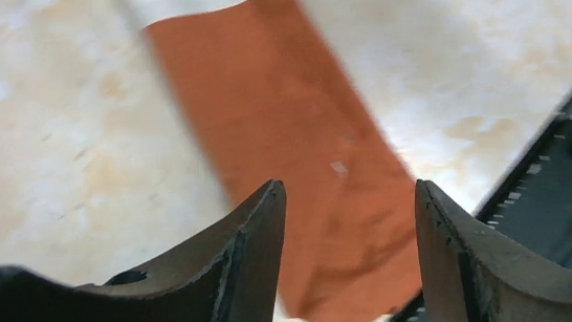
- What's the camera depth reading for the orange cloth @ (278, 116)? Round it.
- 26cm or so.
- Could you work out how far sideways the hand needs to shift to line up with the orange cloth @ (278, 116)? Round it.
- 4cm to the left.
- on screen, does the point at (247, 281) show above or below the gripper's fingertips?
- In the shot, the point at (247, 281) is below the gripper's fingertips.
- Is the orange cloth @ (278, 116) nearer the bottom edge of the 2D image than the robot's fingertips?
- No.
